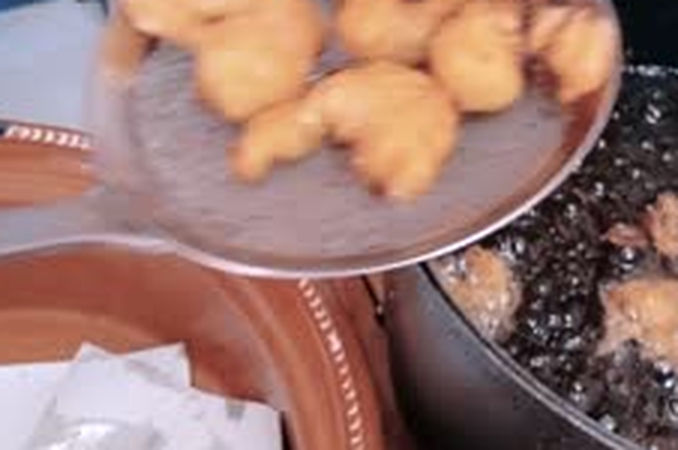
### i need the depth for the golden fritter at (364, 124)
The golden fritter at (364, 124) sits about 52.0 centimeters away.

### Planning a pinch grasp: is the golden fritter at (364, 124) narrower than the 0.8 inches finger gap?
No

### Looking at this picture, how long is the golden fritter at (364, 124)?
close to 6.5 centimeters

